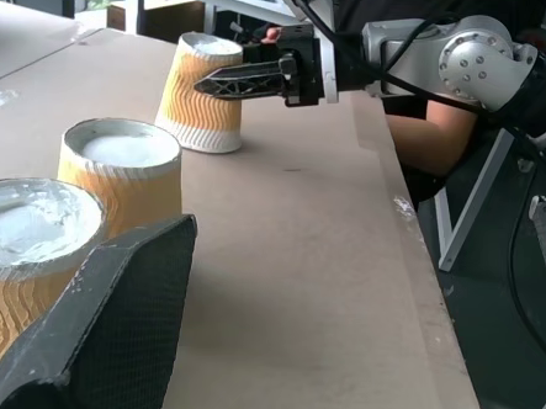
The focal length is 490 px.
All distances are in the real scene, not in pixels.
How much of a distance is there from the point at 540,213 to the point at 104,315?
85 mm

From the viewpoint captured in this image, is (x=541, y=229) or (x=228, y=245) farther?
(x=228, y=245)

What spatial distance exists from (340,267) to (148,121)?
0.793 feet

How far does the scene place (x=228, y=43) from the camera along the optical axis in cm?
41.6

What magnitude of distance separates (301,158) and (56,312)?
398 millimetres

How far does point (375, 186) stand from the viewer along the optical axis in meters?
0.433

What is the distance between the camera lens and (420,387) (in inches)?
9.86

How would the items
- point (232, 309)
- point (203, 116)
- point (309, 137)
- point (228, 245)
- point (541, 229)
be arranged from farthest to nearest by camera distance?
point (309, 137), point (203, 116), point (228, 245), point (232, 309), point (541, 229)

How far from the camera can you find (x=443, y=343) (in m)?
0.280

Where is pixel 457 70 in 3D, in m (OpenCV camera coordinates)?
(0.142, -0.103, 0.359)

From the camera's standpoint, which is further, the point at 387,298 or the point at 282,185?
the point at 282,185

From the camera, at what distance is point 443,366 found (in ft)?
0.867

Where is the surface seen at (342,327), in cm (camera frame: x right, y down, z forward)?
(4.0, 7.1, 27.8)

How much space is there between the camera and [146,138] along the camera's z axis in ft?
0.872

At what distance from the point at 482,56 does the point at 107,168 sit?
0.278 meters

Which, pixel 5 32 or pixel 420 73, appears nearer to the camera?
pixel 420 73

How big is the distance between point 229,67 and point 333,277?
0.186m

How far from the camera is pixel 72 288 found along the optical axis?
2.80 inches

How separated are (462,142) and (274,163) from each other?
0.463m

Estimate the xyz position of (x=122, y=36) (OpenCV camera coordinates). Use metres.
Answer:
(-0.201, -0.227, 0.673)

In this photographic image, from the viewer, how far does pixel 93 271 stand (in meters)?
0.074

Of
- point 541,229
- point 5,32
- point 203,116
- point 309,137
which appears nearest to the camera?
point 541,229

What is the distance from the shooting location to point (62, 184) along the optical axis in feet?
0.661
